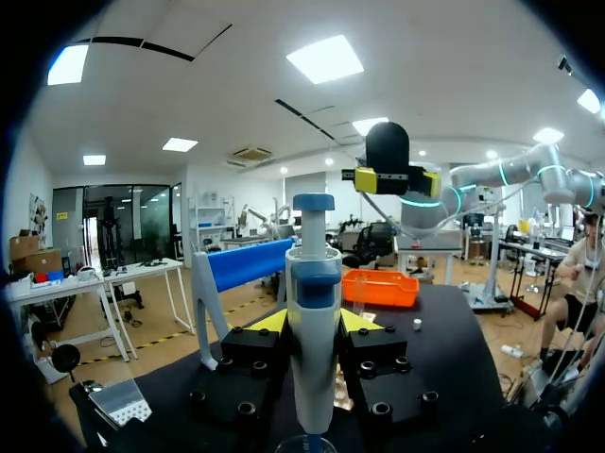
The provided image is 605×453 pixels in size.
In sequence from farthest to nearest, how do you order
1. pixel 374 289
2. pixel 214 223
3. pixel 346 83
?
pixel 214 223, pixel 346 83, pixel 374 289

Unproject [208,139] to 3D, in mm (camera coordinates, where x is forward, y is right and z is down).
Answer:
(3025, -1899, -1776)

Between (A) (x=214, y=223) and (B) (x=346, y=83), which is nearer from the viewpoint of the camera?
(B) (x=346, y=83)

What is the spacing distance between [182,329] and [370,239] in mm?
3130

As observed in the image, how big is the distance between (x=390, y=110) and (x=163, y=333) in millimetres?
4050

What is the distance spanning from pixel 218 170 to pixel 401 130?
5.52 meters

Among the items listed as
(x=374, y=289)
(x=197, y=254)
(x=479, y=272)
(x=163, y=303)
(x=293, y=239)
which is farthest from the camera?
(x=479, y=272)

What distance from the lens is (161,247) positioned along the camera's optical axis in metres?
4.57

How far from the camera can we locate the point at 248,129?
9.649 feet

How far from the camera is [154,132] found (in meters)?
2.20

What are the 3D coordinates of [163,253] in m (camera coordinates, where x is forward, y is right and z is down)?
(4.612, -4.284, 0.513)

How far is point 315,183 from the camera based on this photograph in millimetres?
5967

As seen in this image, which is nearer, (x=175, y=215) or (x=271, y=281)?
(x=271, y=281)

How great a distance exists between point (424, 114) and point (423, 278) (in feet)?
8.03

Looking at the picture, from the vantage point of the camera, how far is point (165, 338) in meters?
1.39

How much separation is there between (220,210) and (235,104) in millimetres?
3294

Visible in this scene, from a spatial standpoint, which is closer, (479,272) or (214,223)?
(479,272)

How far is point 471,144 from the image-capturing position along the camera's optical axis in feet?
9.31

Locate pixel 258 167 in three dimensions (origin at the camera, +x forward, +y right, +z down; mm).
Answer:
(5073, -1438, -1843)

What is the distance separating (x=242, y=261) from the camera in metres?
0.36

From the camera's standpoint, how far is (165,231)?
4710mm

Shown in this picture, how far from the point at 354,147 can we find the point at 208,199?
3.65m

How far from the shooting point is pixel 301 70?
4.953 feet
